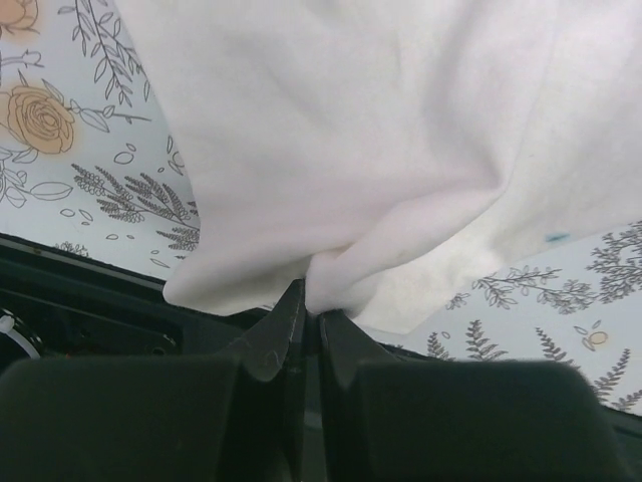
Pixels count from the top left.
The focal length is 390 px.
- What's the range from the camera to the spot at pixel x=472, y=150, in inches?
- Roughly 5.3 inches
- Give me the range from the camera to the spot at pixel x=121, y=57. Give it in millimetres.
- Roughly 138 millimetres
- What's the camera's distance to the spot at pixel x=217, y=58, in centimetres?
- Roughly 13.5 centimetres
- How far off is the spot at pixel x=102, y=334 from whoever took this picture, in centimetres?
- Roughly 20.7 centimetres
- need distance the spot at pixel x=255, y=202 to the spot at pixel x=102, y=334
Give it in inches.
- Roughly 4.7 inches
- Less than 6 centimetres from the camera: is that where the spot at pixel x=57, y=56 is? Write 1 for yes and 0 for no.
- 0
